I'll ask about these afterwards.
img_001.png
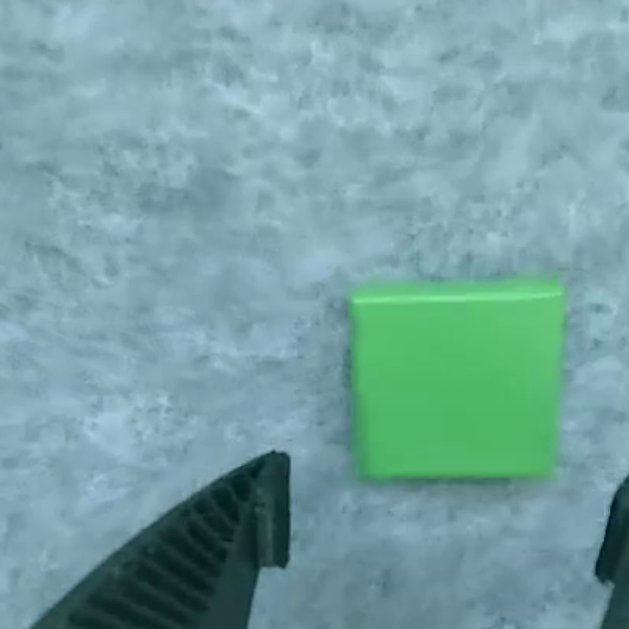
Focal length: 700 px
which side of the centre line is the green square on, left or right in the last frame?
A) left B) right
B)
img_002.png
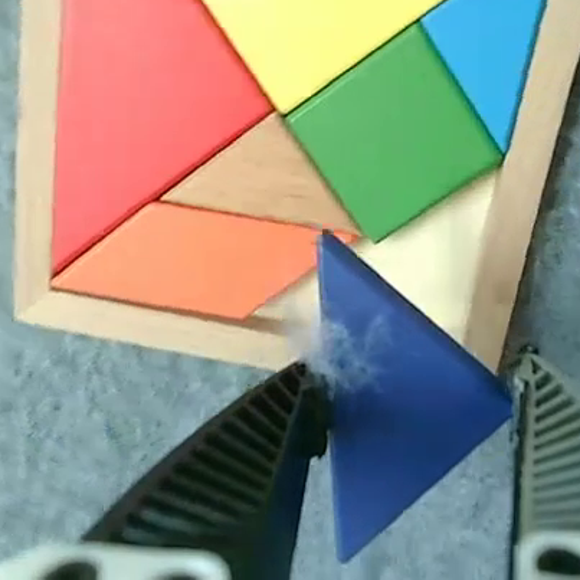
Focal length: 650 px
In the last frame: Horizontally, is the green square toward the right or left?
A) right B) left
A)
